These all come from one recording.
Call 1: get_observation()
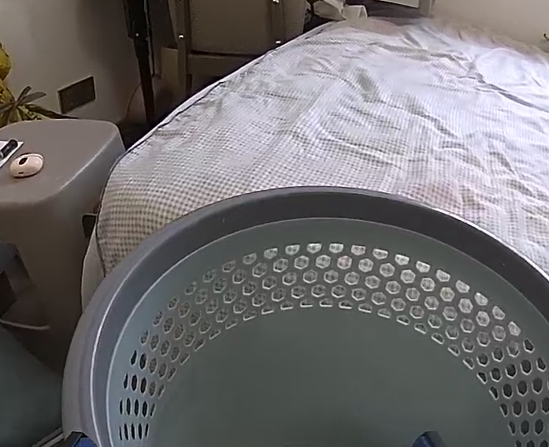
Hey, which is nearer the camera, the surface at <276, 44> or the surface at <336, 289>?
In the depth comparison of the surface at <276, 44> and the surface at <336, 289>, the closer one is the surface at <336, 289>.
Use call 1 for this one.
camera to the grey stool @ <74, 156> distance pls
The grey stool @ <74, 156> appears at a camera distance of 713 millimeters.
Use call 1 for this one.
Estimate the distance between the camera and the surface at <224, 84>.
The surface at <224, 84> has a depth from the camera of 825 millimeters.
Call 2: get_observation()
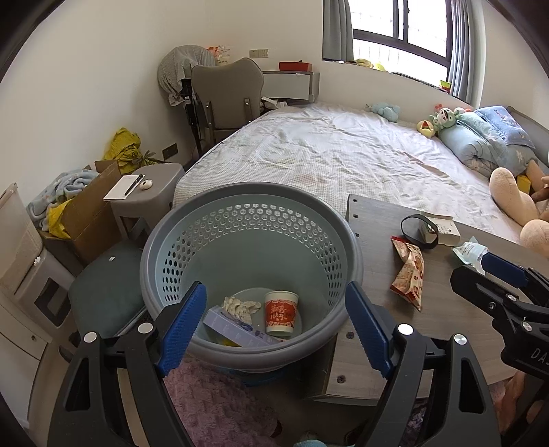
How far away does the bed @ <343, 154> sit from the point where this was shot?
Looking through the camera, the bed @ <343, 154> is about 701 millimeters away.
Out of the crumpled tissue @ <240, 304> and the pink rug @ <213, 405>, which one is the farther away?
Of the crumpled tissue @ <240, 304> and the pink rug @ <213, 405>, the one with the larger depth is the crumpled tissue.
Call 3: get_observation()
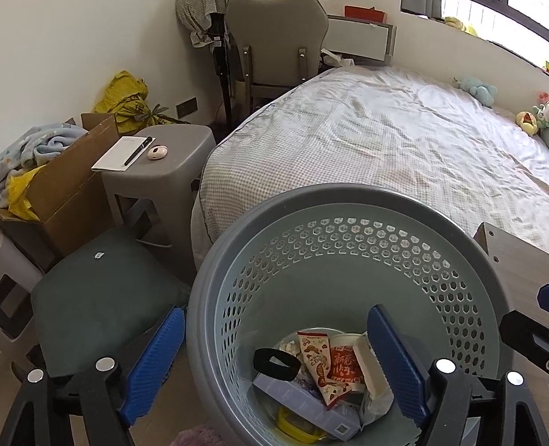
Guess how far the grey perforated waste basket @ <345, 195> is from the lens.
Measured from the camera, the grey perforated waste basket @ <345, 195> is 256 millimeters away.
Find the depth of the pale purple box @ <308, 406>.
Measured from the camera, the pale purple box @ <308, 406> is 271 millimeters away.
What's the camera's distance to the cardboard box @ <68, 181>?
The cardboard box @ <68, 181> has a depth from the camera of 630 millimeters.
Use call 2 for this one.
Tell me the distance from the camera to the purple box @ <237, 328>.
The picture puts the purple box @ <237, 328> at a depth of 344 millimeters.
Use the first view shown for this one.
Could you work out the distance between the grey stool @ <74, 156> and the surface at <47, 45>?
The segment joining the grey stool @ <74, 156> and the surface at <47, 45> has a length of 847 millimeters.
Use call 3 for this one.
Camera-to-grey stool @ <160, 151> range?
The grey stool @ <160, 151> is at a depth of 635 millimeters.
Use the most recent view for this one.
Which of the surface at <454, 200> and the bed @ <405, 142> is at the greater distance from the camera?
Comparing the surface at <454, 200> with the bed @ <405, 142>, the object at greater depth is the bed @ <405, 142>.
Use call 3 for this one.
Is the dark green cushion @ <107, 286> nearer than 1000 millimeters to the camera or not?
yes
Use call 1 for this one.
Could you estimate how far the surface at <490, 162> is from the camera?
The distance between the camera and the surface at <490, 162> comes out to 632 millimeters.
